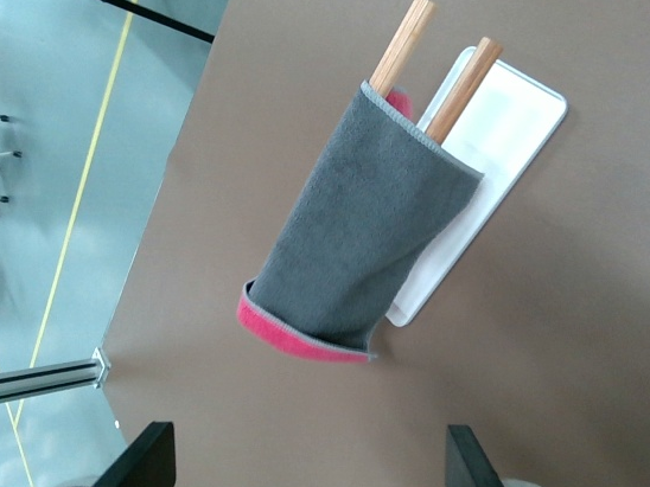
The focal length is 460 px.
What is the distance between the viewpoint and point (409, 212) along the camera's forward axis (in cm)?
32.9

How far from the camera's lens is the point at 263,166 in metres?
0.58

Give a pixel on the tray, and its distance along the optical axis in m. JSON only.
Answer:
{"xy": [497, 147], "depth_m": 0.376}

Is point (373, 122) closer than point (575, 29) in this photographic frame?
Yes

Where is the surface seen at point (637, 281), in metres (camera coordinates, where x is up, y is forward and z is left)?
(-0.027, 0.312, -0.219)

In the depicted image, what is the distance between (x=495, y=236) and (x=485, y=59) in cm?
15.2

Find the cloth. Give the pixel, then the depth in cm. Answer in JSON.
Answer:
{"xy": [355, 248], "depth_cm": 34.3}

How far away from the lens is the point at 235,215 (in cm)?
61.6

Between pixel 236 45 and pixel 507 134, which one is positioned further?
pixel 236 45

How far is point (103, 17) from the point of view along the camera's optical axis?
2851mm

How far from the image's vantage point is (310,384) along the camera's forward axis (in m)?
0.53

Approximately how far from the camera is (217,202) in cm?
64.2

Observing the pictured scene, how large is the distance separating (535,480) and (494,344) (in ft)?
0.37

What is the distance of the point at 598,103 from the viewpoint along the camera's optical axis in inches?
12.99

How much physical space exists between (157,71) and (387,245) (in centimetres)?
245.2

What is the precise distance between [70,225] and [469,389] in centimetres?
335.8

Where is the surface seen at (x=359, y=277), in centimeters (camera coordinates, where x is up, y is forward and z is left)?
(-2.7, 35.5, -2.7)

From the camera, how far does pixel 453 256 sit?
40.2cm

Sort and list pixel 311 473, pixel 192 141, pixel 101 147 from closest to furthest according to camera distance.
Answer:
pixel 311 473 → pixel 192 141 → pixel 101 147
